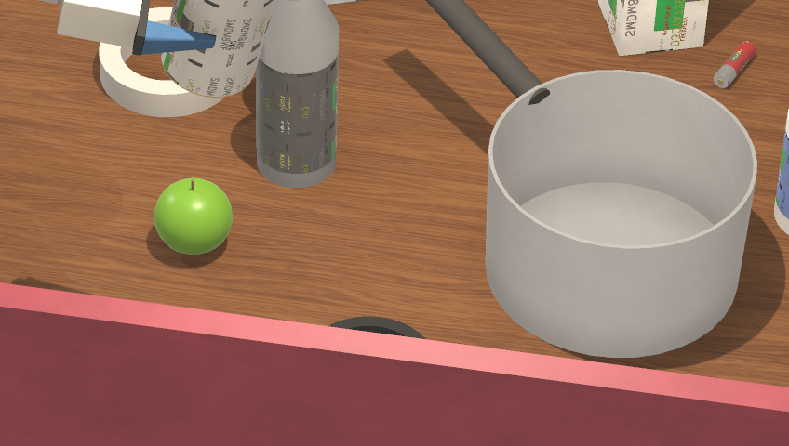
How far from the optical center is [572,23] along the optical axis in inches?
108.13

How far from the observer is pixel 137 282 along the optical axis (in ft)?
8.220

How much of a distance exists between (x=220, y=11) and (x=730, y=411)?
477mm

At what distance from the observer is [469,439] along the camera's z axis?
2.005m

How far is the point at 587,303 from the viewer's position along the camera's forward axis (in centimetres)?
242.4

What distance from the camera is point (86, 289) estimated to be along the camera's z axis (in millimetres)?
2498

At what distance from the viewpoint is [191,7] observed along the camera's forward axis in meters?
2.219

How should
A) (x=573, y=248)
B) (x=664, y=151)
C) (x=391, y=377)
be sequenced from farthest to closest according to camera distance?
(x=664, y=151)
(x=573, y=248)
(x=391, y=377)

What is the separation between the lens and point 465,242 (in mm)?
2547

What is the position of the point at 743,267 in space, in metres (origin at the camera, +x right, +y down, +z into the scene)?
(0.268, 0.034, 2.536)

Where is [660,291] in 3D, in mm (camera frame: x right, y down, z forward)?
(194, 50, 2415)

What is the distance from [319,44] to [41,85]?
0.943 ft

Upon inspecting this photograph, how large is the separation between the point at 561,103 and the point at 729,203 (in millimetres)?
150

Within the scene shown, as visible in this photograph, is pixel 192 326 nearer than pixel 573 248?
Yes

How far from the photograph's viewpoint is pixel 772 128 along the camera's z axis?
2.656m

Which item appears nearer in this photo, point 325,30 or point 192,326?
point 192,326

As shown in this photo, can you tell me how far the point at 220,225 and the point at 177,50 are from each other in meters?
0.308
